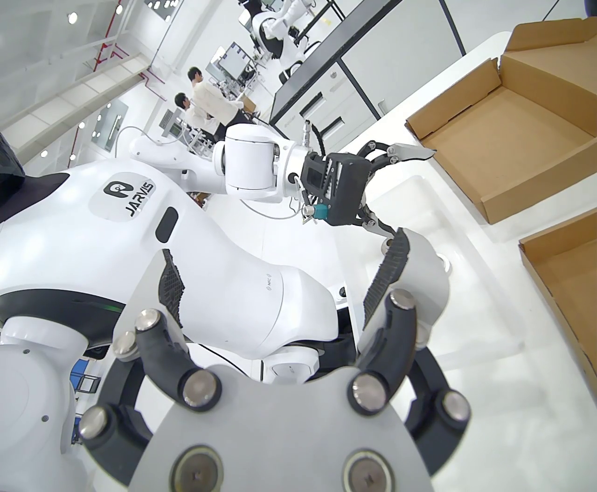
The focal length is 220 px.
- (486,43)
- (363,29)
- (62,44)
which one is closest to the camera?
(486,43)

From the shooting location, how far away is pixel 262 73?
4115 mm

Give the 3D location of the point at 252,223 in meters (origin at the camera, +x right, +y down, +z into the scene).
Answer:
(-0.453, -0.177, 2.705)

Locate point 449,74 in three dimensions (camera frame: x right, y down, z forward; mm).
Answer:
(450, -462, 583)

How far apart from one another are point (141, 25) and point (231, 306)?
6.947m

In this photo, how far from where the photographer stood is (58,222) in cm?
26.0

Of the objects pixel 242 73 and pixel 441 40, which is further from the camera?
pixel 242 73

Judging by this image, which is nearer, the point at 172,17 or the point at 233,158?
the point at 233,158

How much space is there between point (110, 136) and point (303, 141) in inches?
266.99

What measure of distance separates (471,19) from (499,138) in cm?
232.7

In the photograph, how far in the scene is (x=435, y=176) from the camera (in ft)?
1.568

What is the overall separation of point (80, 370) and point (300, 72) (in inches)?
143.54

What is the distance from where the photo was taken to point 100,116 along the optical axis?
4955 millimetres

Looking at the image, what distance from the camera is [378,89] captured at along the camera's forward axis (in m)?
0.840

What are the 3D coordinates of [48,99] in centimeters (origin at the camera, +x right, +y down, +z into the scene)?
(-467.4, -272.3, 397.9)

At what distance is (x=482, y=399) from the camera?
0.269 m

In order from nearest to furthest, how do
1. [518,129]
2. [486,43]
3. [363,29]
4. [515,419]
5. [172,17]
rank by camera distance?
[515,419], [518,129], [486,43], [363,29], [172,17]

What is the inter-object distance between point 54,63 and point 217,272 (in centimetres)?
622.1

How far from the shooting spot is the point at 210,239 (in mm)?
400

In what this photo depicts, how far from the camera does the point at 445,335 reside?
1.095 feet

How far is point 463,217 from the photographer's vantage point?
0.396m

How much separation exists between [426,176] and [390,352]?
542 mm

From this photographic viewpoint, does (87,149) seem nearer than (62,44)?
No
